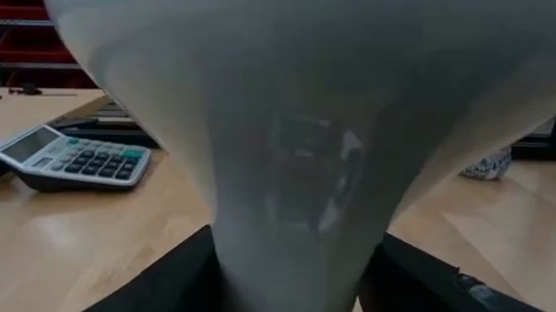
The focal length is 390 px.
<question>Between the spot at pixel x=523, y=202 and the spot at pixel x=323, y=296, which is further from where the shot was taken?</question>
<answer>the spot at pixel x=523, y=202</answer>
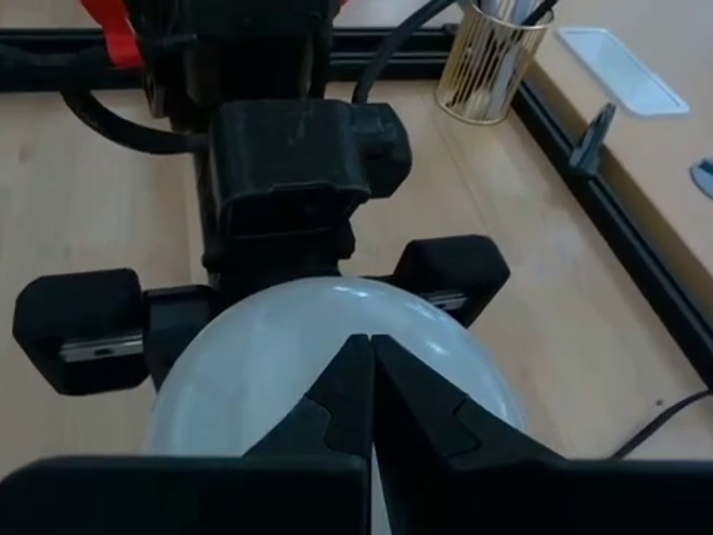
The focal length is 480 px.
<question>Between the spot at pixel x=633, y=378 and the spot at pixel x=640, y=26, which is further from where the shot was taken?</question>
<answer>the spot at pixel x=640, y=26</answer>
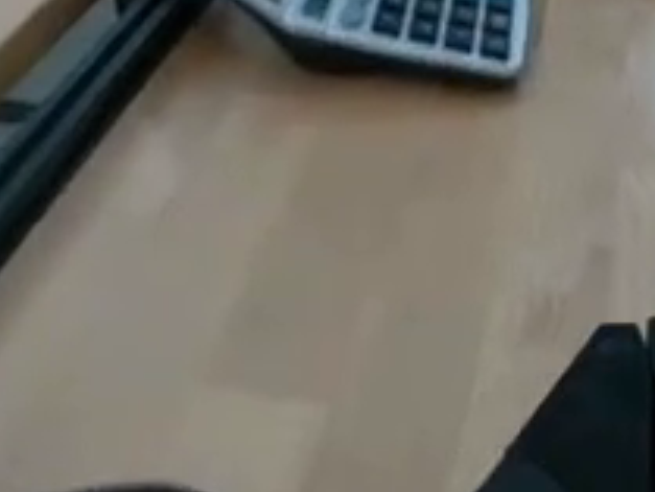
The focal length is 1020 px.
<question>Between the spot at pixel x=358, y=286 and the spot at pixel x=51, y=23, which is further from where the shot was taken?</question>
<answer>the spot at pixel x=51, y=23</answer>
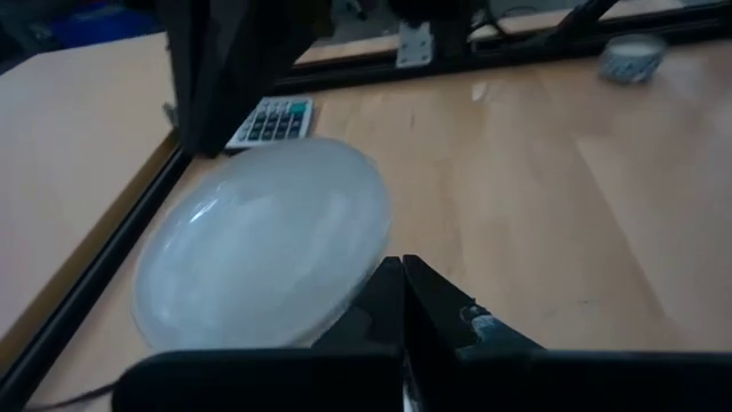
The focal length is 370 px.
<question>Between the spot at pixel x=21, y=112 and the spot at pixel x=152, y=128, which is further from where the shot was taken?</question>
<answer>the spot at pixel x=21, y=112</answer>
